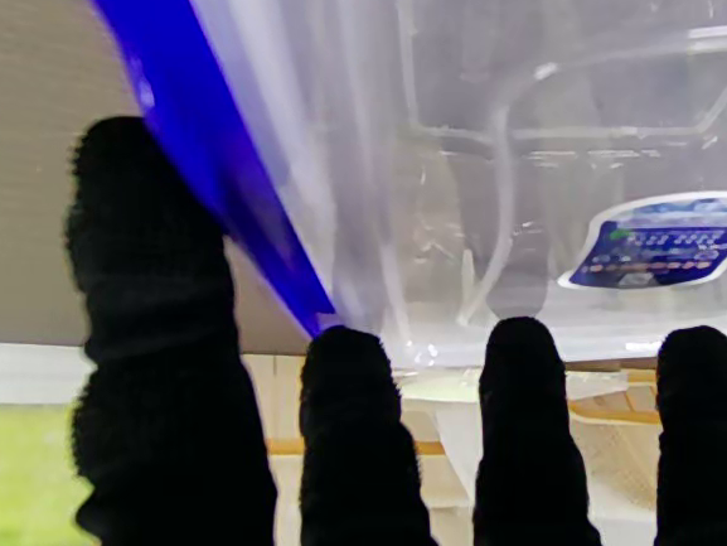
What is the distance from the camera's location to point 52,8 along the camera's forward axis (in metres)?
0.170

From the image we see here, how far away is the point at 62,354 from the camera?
0.479 metres

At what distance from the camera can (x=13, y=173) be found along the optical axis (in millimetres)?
248

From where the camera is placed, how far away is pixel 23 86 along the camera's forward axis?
200 mm

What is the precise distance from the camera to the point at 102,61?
190 millimetres

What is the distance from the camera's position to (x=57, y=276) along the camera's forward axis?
13.61 inches

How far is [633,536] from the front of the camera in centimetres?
60.5

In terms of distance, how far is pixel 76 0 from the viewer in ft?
0.552
